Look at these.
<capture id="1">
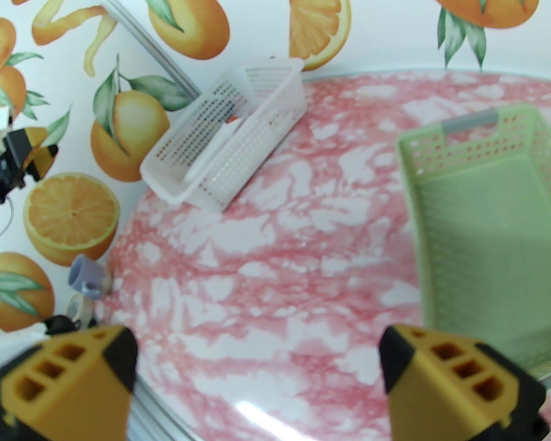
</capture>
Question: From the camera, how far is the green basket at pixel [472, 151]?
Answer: Approx. 269 millimeters

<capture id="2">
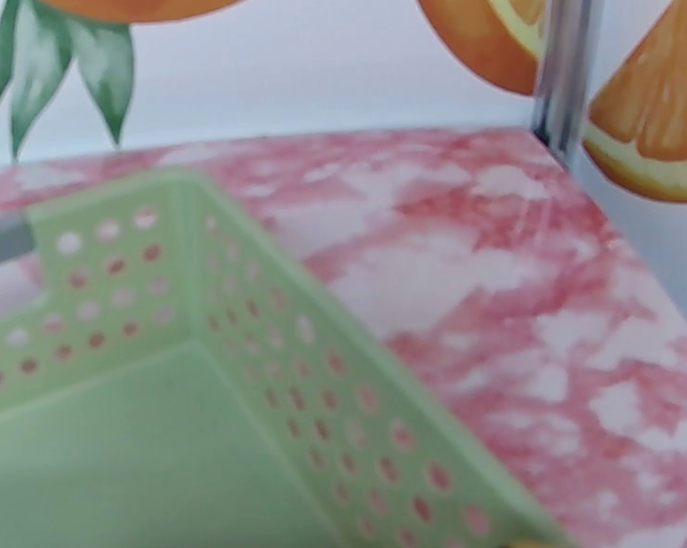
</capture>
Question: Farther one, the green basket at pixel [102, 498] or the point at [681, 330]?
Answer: The point at [681, 330]

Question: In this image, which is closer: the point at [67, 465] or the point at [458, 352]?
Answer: The point at [67, 465]

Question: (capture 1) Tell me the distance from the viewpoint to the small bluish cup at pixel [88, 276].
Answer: Approx. 547 millimeters

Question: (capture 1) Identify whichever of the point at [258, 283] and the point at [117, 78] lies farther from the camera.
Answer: The point at [117, 78]

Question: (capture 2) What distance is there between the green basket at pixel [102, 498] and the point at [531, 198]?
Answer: Approx. 302 millimeters

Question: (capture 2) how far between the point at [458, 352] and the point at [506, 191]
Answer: Approx. 151 millimeters

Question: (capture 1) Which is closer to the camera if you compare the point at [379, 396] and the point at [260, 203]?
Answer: The point at [379, 396]

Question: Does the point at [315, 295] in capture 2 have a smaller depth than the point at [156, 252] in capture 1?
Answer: Yes

